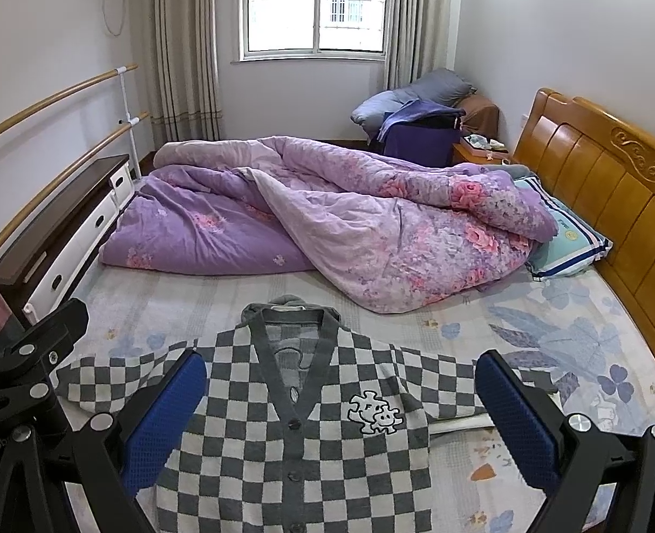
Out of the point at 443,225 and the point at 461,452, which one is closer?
the point at 461,452

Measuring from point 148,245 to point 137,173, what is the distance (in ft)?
6.088

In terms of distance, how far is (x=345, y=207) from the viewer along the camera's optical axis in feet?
3.567

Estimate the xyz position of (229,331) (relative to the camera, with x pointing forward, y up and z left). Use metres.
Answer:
(0.830, -0.168, 0.255)

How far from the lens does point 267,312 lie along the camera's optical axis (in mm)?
870

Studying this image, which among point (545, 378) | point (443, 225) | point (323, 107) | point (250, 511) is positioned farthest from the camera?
point (323, 107)

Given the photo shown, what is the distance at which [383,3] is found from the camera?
242.0 centimetres

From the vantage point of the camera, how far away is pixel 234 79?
8.974 feet

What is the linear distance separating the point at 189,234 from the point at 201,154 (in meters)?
0.511

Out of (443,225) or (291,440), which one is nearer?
(291,440)

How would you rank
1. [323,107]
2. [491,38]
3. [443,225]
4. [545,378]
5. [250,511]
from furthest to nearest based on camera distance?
[323,107] > [491,38] > [443,225] > [545,378] > [250,511]

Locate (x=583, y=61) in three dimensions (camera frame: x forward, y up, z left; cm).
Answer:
(108.2, 105.7, -131.4)

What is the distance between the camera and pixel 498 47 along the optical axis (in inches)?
74.04

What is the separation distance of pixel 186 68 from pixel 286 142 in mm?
1955

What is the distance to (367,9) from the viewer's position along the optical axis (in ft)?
8.073

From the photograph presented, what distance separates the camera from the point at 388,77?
2.776 m

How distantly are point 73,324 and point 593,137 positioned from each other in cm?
173.6

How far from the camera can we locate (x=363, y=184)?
1.233 metres

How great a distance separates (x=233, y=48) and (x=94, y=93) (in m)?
1.351

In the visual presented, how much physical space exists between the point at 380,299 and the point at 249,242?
0.448 m

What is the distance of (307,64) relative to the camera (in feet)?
8.922

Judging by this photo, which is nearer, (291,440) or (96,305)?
(291,440)

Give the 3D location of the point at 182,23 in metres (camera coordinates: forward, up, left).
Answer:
(2.188, 2.169, 1.319)
